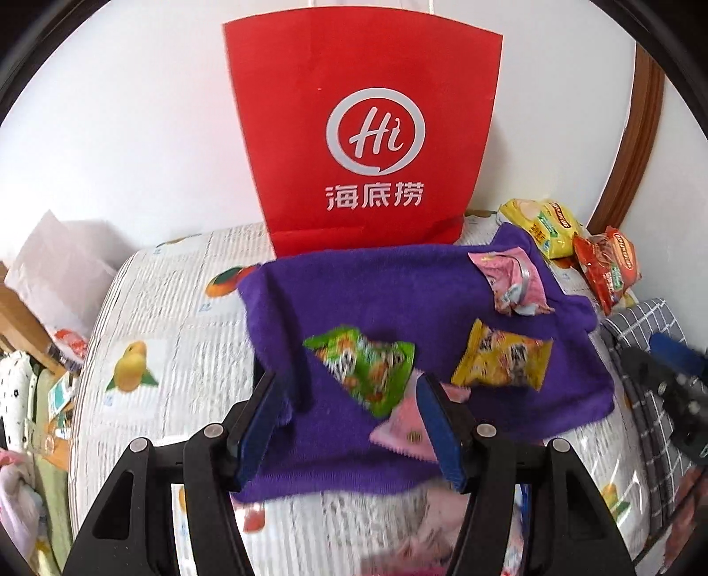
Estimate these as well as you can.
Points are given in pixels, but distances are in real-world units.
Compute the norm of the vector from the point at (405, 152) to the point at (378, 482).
264 mm
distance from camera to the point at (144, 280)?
308 mm
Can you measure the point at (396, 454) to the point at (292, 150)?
259 mm
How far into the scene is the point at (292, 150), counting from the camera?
200 mm
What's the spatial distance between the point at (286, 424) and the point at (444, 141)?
280 mm
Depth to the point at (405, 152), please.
209 mm
